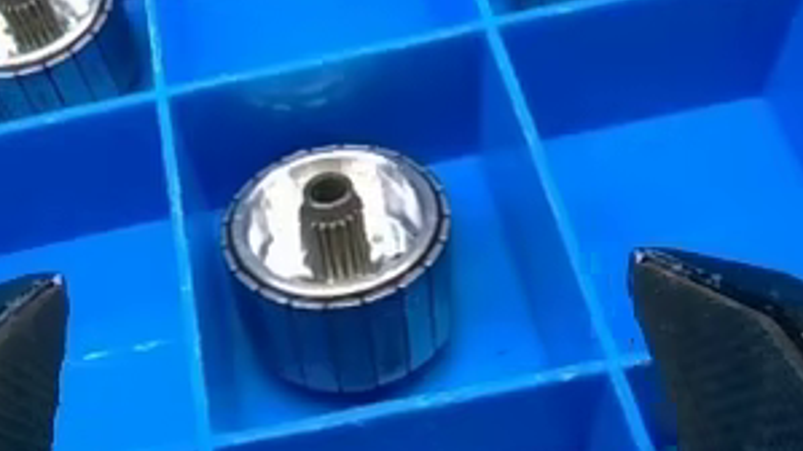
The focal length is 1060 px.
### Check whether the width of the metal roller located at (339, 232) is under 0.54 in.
No.

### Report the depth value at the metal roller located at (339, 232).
About 155 mm from the camera.

